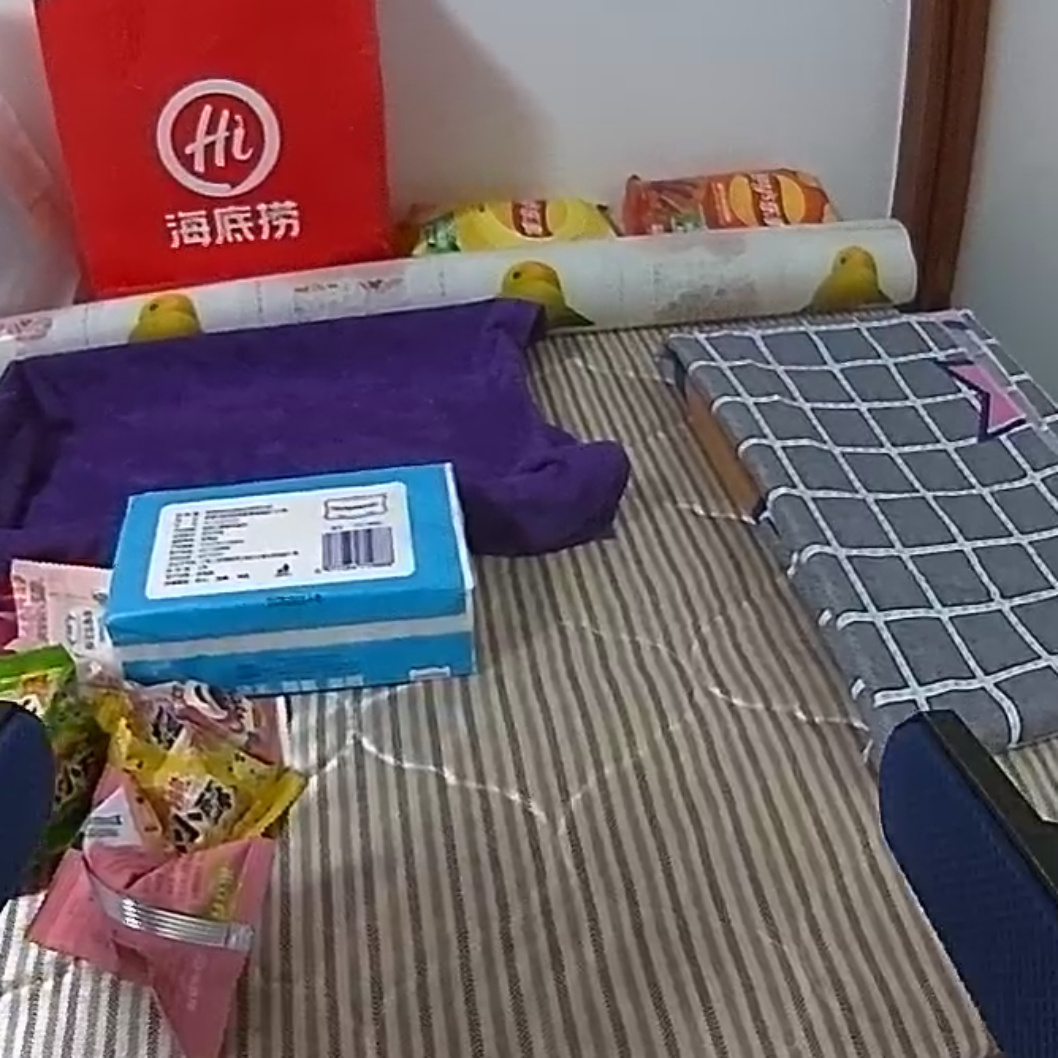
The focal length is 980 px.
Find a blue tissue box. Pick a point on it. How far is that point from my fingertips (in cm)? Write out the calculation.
Where the fingertips would meet: at (476, 700), depth ≈ 12.9 cm
Blue tissue box: at (303, 580), depth ≈ 39.4 cm
Forward = object depth - fingertip depth = 39.4 - 12.9 = 26.5 cm
Right of the fingertips ≈ -6.9 cm
Down from the fingertips ≈ 2.5 cm
Total distance = √(forward² + right² + down²) = √(26.5² + (-6.9)² + 2.5²) = 27.5 cm
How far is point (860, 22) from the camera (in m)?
0.739
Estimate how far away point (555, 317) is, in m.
0.667
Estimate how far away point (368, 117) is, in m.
0.632
